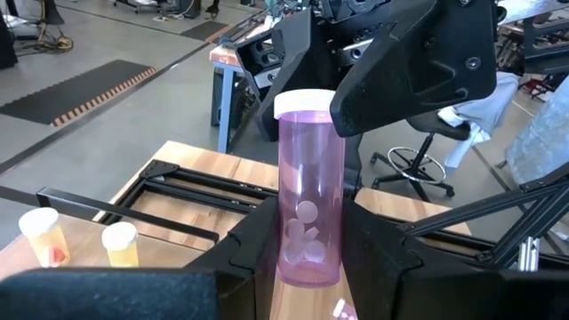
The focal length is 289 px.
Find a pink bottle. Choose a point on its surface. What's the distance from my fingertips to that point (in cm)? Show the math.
Where the fingertips would meet: pixel (313, 212), depth ~ 11.0 cm
Pink bottle: pixel (310, 209), depth ~ 9.6 cm
Ahead = object depth - fingertip depth = 9.6 - 11.0 = -1.4 cm
Right of the fingertips ~ -0.2 cm
Down from the fingertips ~ -0.4 cm
Total distance = sqrt(ahead**2 + right**2 + down**2) = sqrt((-1.4)**2 + (-0.2)**2 + (-0.4)**2) = 1.5 cm
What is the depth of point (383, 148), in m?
2.595
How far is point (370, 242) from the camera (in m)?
0.073
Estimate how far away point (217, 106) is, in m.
2.230
